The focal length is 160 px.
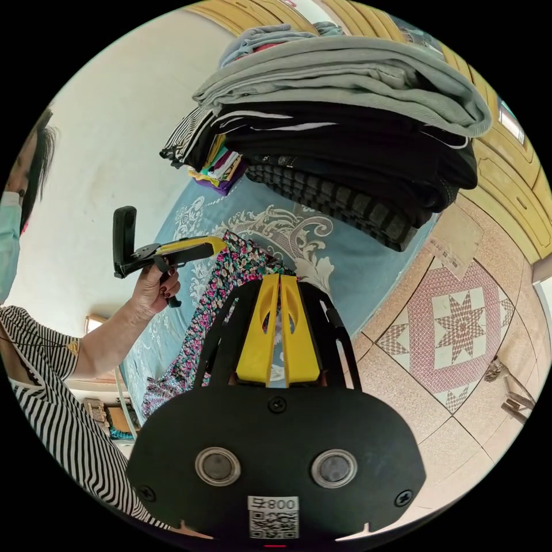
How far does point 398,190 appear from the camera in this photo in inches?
4.87

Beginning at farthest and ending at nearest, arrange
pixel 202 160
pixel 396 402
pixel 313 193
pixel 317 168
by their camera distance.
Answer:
pixel 396 402, pixel 202 160, pixel 313 193, pixel 317 168

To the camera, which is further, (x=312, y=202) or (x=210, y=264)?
(x=210, y=264)

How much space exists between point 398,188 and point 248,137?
204mm

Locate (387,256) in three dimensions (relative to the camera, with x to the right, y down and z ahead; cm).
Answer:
(15.7, -3.5, 20.0)

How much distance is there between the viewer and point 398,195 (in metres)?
0.13

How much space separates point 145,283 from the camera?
20.7 cm

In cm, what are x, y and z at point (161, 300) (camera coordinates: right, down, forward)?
(-20.4, 3.5, 23.9)

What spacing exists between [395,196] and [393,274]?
122 millimetres

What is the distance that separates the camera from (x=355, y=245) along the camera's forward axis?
21.6cm

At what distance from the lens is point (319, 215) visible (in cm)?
25.9

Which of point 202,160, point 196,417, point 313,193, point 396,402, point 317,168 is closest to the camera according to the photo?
point 196,417

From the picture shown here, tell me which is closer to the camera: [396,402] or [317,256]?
[317,256]

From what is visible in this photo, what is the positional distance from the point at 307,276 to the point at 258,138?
214 millimetres

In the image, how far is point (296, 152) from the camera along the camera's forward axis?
0.529ft

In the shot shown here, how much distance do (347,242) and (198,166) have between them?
1.293ft

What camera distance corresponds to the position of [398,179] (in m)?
0.12

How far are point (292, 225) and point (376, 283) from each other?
17.2 cm

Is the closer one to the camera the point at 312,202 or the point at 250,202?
the point at 312,202

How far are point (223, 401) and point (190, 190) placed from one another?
841mm

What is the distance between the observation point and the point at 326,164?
0.15 meters

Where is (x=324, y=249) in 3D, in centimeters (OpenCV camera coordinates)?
(6.9, -4.7, 23.7)

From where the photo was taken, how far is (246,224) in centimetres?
34.4
